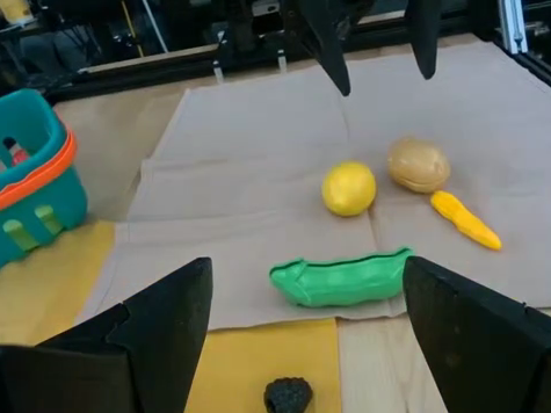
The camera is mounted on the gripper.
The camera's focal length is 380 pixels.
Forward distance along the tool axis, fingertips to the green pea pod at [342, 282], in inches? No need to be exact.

About 4 inches, forward only.

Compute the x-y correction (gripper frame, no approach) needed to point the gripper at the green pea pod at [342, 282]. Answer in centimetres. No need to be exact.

The gripper should go 4 centimetres right and 7 centimetres down.

